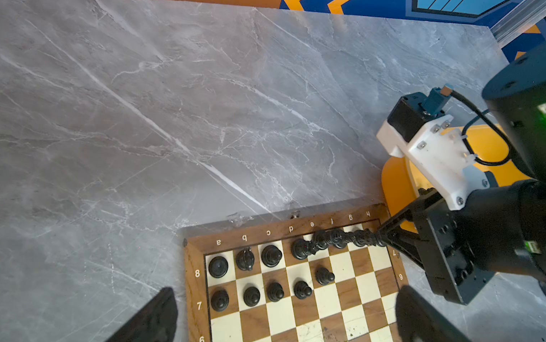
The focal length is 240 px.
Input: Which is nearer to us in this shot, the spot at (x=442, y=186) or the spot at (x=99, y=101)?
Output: Checking the spot at (x=442, y=186) against the spot at (x=99, y=101), the one with less depth is the spot at (x=442, y=186).
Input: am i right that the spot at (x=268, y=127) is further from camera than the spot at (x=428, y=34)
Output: no
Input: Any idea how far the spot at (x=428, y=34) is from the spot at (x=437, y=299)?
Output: The real-world distance between the spot at (x=428, y=34) and the spot at (x=437, y=299) is approximately 46.4 centimetres.
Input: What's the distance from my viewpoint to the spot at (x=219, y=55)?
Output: The image puts the spot at (x=219, y=55) at a depth of 33.0 centimetres.
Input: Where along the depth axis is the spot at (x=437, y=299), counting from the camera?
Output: In this image, the depth of the spot at (x=437, y=299) is roughly 29.7 centimetres.
